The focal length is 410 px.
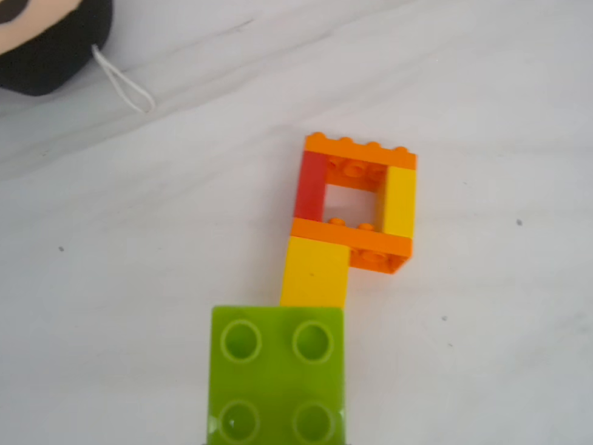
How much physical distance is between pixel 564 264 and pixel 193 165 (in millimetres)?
231

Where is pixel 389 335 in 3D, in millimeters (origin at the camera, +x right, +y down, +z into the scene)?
(51, 59, 227)

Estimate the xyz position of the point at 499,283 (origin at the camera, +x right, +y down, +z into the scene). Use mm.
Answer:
(118, 34, 244)

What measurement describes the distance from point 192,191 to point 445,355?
17.0 cm

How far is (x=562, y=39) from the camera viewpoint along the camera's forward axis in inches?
12.49

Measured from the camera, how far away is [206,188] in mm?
250

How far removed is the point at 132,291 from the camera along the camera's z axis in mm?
222

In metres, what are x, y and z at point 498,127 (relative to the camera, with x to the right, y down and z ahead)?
(0.135, -0.059, 0.284)

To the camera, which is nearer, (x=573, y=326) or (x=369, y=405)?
(x=369, y=405)

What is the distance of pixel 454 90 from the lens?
11.53 inches

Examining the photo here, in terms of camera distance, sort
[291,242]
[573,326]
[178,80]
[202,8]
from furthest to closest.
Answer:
[202,8]
[178,80]
[573,326]
[291,242]

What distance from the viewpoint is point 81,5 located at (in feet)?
0.74

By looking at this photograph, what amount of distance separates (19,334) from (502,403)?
260 millimetres

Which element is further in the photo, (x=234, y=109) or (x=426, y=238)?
(x=234, y=109)

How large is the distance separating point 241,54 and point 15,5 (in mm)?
134

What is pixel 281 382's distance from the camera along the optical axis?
8.9 cm

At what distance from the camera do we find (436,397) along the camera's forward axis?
21.7 centimetres

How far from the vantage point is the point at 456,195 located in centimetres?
26.3

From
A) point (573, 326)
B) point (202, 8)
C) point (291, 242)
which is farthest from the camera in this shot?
point (202, 8)

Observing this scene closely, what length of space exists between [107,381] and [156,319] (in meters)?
0.04

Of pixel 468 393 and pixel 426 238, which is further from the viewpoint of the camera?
pixel 426 238

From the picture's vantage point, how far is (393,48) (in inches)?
11.89

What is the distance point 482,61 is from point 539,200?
0.10 m
